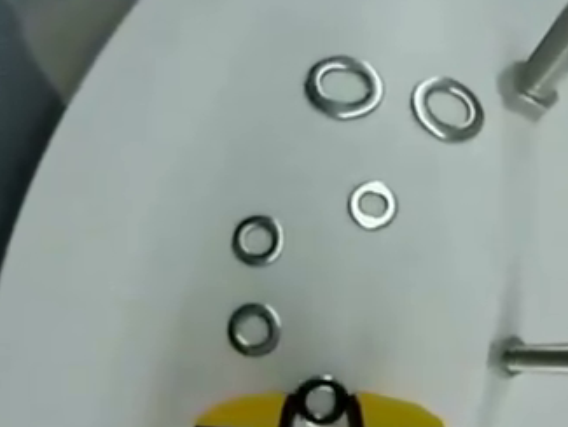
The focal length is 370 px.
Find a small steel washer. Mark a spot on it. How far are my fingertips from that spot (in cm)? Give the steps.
Where the fingertips would meet: at (315, 403), depth ~ 12.5 cm
Small steel washer: at (250, 312), depth ~ 13.1 cm
Ahead = object depth - fingertip depth = 13.1 - 12.5 = 0.6 cm
Right of the fingertips ~ -2.3 cm
Down from the fingertips ~ -3.4 cm
Total distance = sqrt(ahead**2 + right**2 + down**2) = sqrt(0.6**2 + (-2.3)**2 + (-3.4)**2) = 4.1 cm
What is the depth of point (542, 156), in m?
0.15
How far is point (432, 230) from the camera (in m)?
0.14
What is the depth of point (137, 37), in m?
0.17
